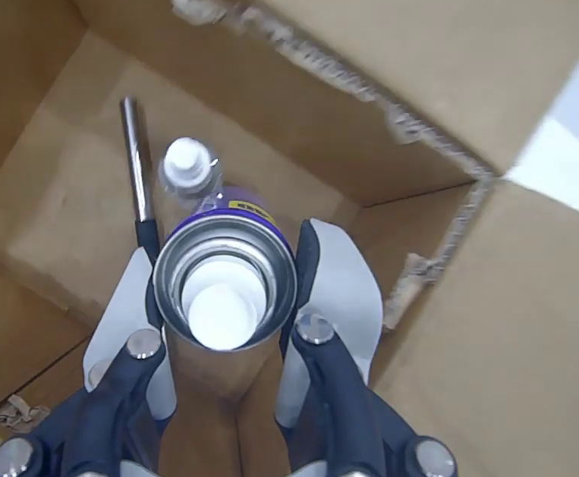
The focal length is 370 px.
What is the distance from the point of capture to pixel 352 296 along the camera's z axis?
0.102 m

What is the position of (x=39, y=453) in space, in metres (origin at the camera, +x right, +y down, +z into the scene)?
(-0.048, 0.042, 0.064)

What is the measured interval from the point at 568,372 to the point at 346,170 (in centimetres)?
16.9

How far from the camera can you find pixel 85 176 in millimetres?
287

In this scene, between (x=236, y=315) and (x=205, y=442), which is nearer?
(x=236, y=315)

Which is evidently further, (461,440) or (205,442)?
(205,442)

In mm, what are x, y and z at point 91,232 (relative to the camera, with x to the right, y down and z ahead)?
(-167, -3, 290)

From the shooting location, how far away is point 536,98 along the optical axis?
18.3cm

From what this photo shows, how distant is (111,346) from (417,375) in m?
0.139

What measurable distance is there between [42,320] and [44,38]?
21.5 centimetres

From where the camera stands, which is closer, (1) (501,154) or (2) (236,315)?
(2) (236,315)

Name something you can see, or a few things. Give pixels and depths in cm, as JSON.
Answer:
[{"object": "rod", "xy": [136, 152], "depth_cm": 28.7}, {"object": "spray can", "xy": [224, 288], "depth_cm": 8.2}, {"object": "bottle", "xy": [184, 167], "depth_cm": 18.8}]

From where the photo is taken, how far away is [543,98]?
7.23 inches

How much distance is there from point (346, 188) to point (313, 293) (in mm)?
222

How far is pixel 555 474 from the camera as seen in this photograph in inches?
6.10

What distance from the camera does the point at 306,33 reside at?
0.542ft

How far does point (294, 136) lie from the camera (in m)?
0.269

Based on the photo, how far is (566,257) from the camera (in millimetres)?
175
